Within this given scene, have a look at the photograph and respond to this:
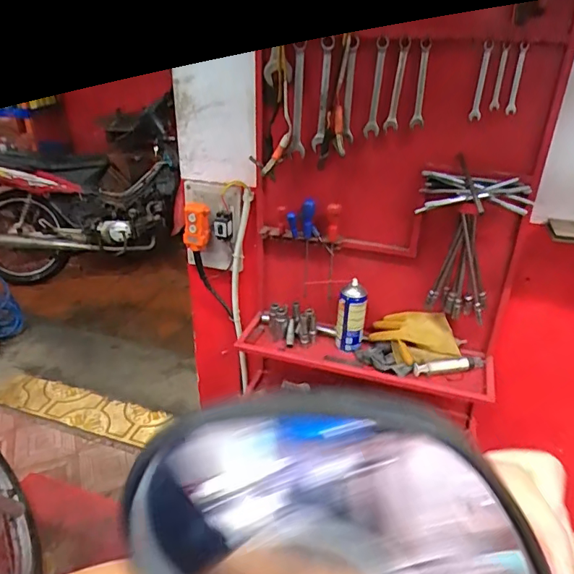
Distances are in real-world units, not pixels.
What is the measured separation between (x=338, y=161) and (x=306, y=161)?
0.237 feet

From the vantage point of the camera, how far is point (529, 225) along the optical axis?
3.309ft

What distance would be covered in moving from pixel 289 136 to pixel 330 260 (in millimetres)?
299

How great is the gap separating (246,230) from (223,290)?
0.986 ft

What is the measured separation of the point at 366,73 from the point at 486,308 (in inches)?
22.32

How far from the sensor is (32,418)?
2.06 meters

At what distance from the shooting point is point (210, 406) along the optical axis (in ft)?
4.31

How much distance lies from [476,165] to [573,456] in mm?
774

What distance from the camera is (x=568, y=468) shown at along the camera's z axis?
1.25 m

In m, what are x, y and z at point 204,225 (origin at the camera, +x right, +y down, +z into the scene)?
(-0.203, -0.151, 1.224)

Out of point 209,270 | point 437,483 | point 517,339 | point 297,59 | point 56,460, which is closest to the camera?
point 437,483

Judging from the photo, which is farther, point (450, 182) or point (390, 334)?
point (390, 334)

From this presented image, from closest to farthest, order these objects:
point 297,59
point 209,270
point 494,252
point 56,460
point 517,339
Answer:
point 297,59
point 494,252
point 517,339
point 209,270
point 56,460

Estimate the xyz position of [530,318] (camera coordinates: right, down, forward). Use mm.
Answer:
(547, 71, 1115)

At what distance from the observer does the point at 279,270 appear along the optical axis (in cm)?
125.4

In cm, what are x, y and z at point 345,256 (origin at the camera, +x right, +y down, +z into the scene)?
(13.4, -7.1, 114.4)

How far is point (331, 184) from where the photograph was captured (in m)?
1.10

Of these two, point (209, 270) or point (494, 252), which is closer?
point (494, 252)

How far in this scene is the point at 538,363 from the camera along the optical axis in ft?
3.79

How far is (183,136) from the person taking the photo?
1038 millimetres

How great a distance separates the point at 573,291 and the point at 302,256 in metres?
0.60

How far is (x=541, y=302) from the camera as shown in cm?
109.5

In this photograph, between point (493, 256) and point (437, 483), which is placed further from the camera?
point (493, 256)
